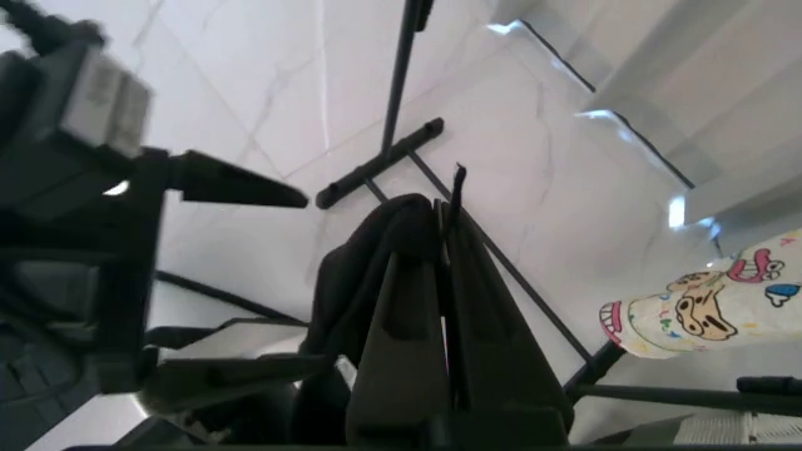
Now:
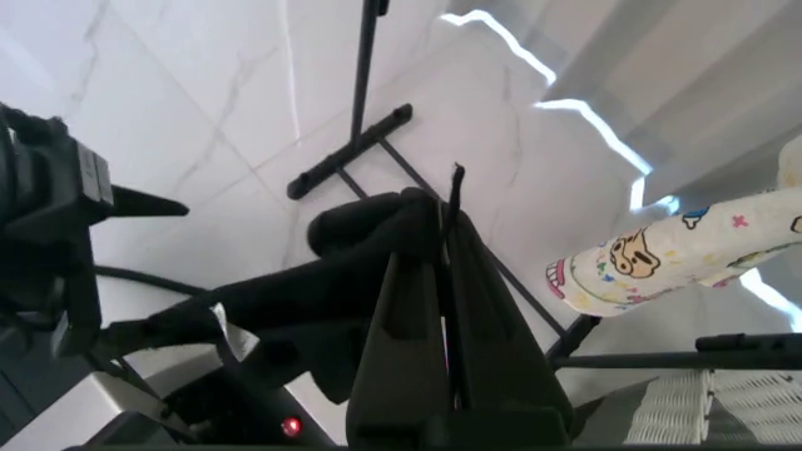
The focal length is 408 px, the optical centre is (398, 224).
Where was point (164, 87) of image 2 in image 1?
[203, 94]
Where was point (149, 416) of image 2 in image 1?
[174, 423]
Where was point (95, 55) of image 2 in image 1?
[141, 63]
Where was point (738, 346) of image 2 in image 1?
[786, 390]
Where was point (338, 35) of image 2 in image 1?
[373, 48]
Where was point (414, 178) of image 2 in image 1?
[441, 192]
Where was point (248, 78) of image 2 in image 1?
[283, 88]
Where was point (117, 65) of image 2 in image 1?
[160, 73]
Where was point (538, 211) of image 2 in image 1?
[568, 231]
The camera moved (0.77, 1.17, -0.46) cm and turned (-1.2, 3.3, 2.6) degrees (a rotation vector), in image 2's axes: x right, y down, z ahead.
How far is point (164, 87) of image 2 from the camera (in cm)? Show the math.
In image 1: (203, 94)
Lens distortion: small
With the camera's turn undone = (203, 94) rotated by (1.2, -3.3, -2.6) degrees = (166, 90)
Shift in y = 90 − 87 = 3 px, too small to triangulate
Depth by eye ≈ 100.1 cm
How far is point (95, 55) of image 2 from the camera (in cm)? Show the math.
In image 1: (141, 63)
Lens distortion: small
With the camera's turn undone = (141, 63) rotated by (1.2, -3.3, -2.6) degrees = (97, 59)
Shift in y = 59 − 55 = 4 px, too small to triangulate
Depth by eye ≈ 99.1 cm
